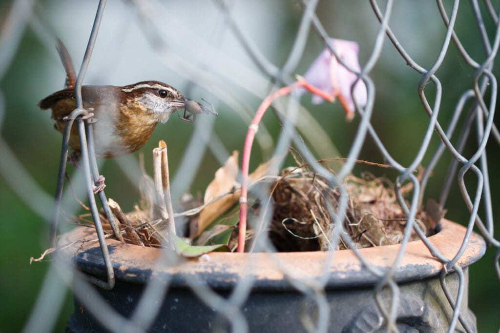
(1) I want to know how far the carolina wren is from the camera.
Solution: 19.1 in
(2) Tell me: the spot at pixel (420,271) or the dry brown leaf seen at (224,187), which is nearer the camera?
Solution: The spot at pixel (420,271)
(3) How far into the scene is the spot at pixel (147,262), counting from the camera?
Solution: 14.1 in
(4) Camera distance of the pink flower?
Solution: 19.9 in
